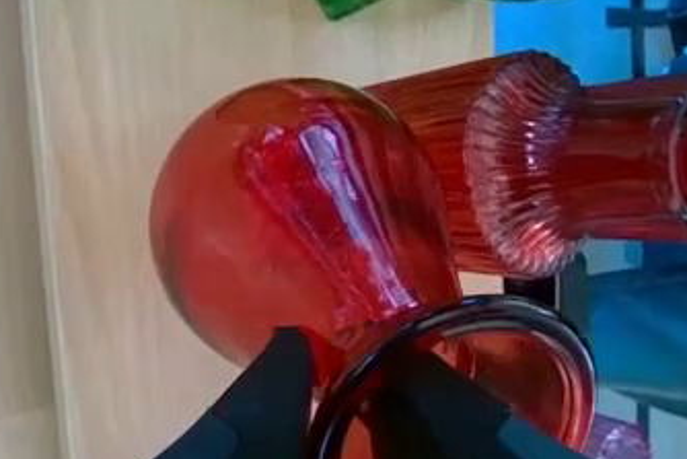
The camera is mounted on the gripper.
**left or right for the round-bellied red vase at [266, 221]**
I'm going with left.

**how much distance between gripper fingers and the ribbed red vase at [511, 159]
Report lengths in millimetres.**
Approximately 79 millimetres.

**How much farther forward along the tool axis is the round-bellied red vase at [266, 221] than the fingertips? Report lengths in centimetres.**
1.3 centimetres.

